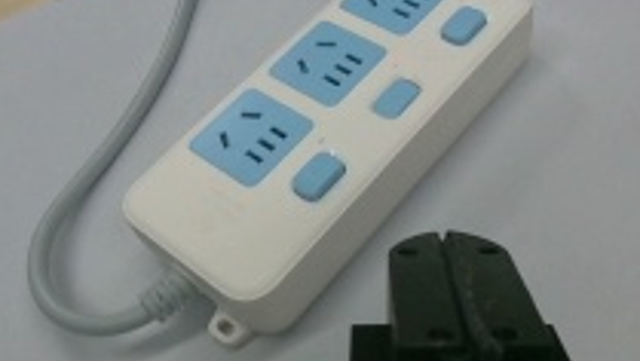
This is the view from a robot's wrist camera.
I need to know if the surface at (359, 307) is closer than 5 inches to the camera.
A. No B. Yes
A. No

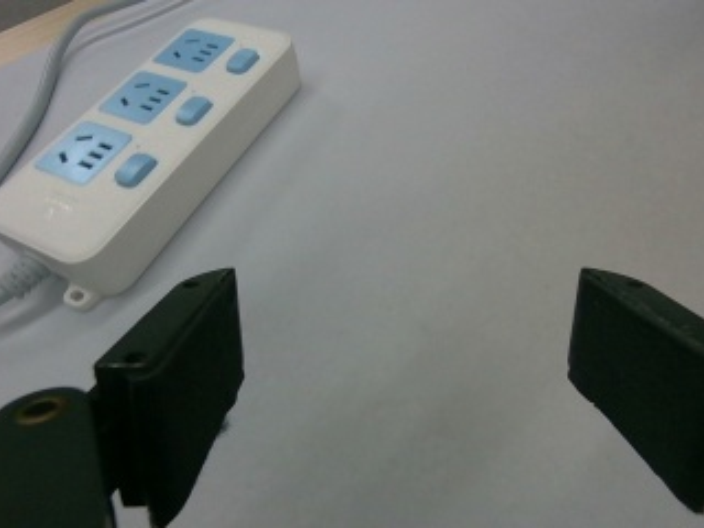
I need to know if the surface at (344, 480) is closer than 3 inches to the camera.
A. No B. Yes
A. No

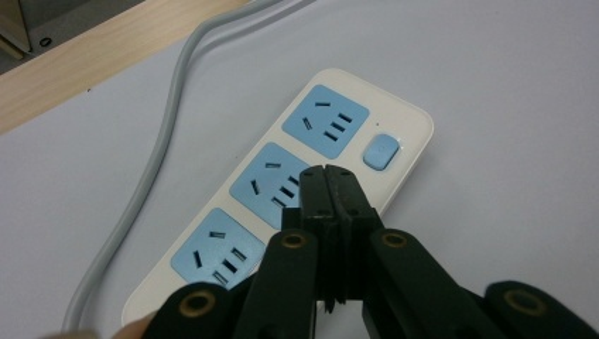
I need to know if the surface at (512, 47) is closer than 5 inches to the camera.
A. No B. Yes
A. No

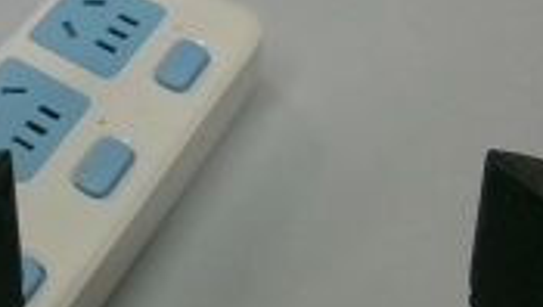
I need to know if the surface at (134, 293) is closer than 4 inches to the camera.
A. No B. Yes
A. No

